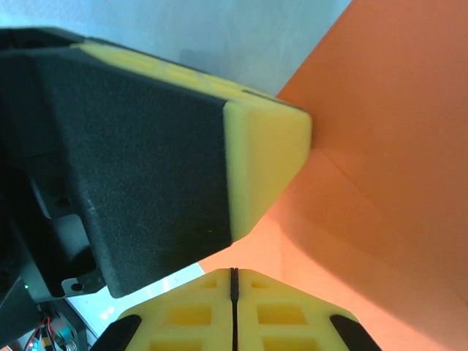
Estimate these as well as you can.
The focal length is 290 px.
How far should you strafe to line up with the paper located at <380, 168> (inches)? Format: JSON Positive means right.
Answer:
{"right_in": 1.7}
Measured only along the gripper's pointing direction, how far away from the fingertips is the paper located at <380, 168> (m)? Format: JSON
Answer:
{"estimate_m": 0.008}
